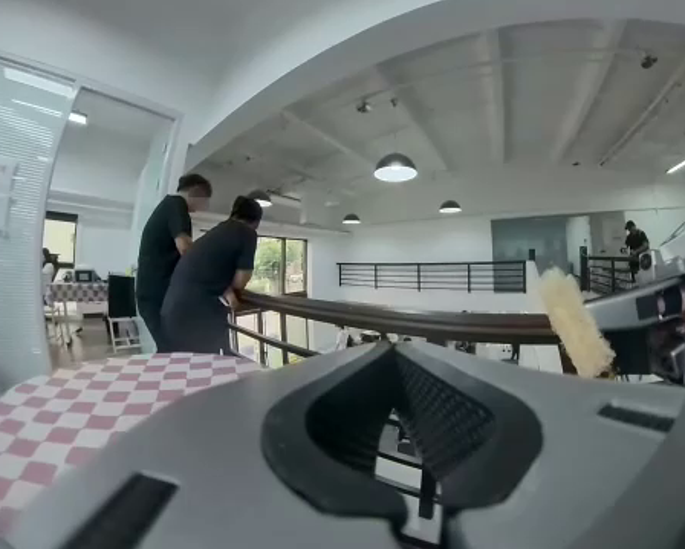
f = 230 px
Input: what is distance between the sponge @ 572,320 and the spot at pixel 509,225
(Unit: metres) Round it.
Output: 5.9
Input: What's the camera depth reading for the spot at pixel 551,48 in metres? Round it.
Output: 1.1
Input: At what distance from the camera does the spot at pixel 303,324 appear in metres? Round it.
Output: 6.0
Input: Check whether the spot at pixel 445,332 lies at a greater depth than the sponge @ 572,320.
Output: yes
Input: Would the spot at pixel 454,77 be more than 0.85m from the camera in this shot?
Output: yes
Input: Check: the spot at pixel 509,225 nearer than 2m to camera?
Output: no
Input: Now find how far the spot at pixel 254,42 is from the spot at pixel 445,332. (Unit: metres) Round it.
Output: 2.5
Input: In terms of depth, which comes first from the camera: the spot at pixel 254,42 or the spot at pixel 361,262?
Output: spot at pixel 254,42
